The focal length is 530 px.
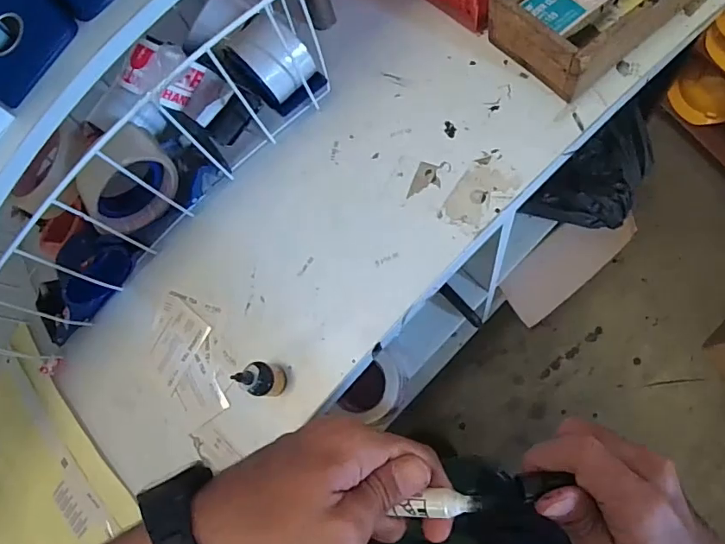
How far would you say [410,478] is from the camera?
0.23 metres

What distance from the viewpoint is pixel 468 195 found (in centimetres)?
46.7

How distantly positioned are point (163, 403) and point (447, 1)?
484 millimetres

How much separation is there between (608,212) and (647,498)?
635 mm

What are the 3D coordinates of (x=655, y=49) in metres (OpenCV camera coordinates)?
(0.289, -0.247, 0.465)

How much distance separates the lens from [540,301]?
948mm

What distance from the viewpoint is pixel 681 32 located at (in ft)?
1.51

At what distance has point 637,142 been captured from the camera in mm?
736

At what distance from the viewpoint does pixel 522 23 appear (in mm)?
423

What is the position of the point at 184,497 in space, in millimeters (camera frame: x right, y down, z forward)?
(-86, 97, 218)

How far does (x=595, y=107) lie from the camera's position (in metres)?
0.46

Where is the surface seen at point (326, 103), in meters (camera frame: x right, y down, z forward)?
(-0.042, -0.165, 0.510)

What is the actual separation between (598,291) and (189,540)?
1317 mm

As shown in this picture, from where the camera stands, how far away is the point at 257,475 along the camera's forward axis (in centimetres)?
22.2

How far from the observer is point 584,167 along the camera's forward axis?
752 mm
